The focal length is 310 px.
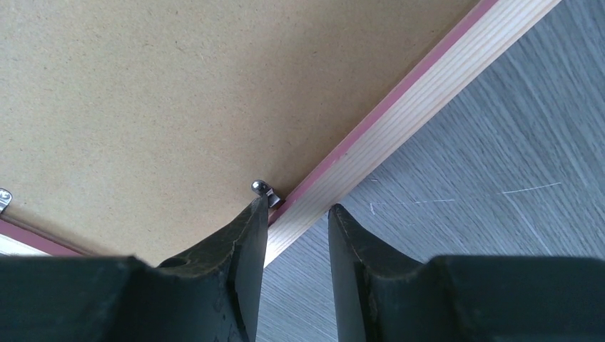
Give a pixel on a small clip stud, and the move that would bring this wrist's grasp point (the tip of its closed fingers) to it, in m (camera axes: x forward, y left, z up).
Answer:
(261, 188), offset (0.003, 0.018, 0.009)

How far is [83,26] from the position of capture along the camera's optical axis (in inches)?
4.46

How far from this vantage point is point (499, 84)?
12.9 centimetres

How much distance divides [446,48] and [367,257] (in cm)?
8.0

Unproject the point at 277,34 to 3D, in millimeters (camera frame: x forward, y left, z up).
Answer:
(114, 10, 51)

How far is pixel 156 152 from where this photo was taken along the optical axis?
0.14 m

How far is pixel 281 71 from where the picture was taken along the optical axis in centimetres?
12.2

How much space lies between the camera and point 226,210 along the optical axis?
0.532ft

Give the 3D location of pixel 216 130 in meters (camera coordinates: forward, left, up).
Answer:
(0.136, 0.039, 0.019)

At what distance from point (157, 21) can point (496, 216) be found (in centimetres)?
18.7

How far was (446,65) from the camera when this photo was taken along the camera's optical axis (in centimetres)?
11.0

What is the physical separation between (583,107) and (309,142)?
121 mm

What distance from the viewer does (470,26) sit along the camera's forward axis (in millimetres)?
105

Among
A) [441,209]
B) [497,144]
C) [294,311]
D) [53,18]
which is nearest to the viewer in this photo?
[53,18]

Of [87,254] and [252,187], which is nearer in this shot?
[252,187]

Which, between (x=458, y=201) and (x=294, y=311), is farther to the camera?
(x=294, y=311)

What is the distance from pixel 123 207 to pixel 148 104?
0.206 ft

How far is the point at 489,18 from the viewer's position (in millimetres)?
103
